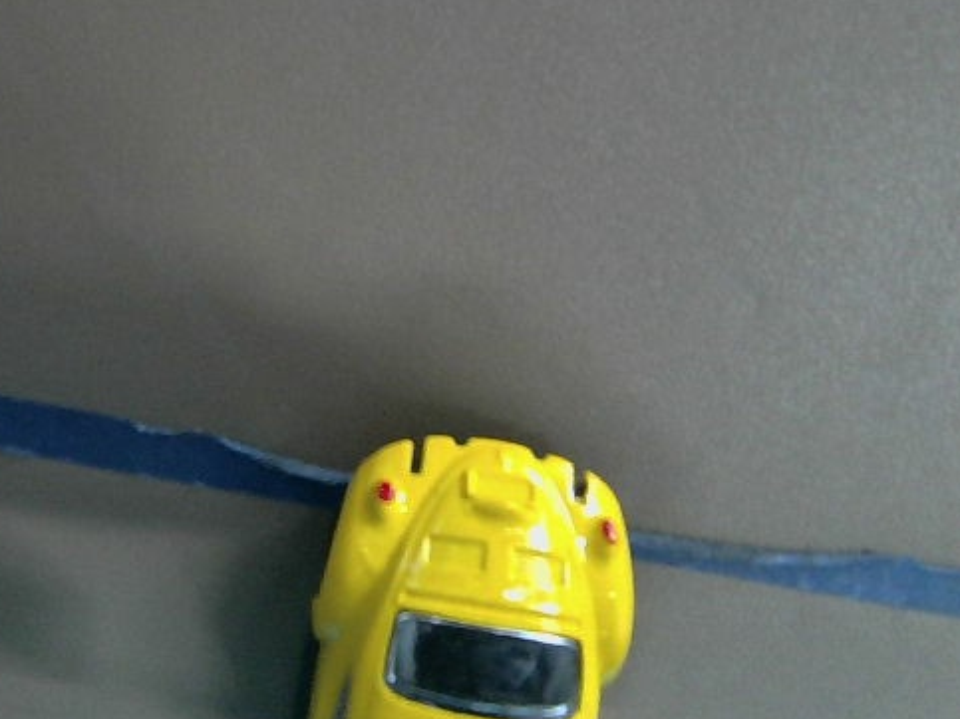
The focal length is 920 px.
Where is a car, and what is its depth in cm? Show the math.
Position in the image: (474, 608)
Edge pixels: (315, 598), (632, 615)
Span in the image = √((632 - 315)² + (615 - 598)²) = 317 px
Actual span ≈ 4.6 cm
Depth = focal length × actual span / span in the image = 920 × 4.6 / 317 = 13.4 cm
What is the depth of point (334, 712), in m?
0.132
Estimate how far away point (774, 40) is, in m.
0.128
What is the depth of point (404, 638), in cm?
12.3
